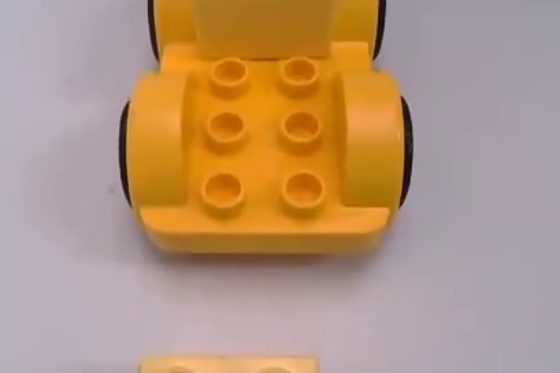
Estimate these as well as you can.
The yellow block @ column 273, row 157 is roughly 5 cm across.
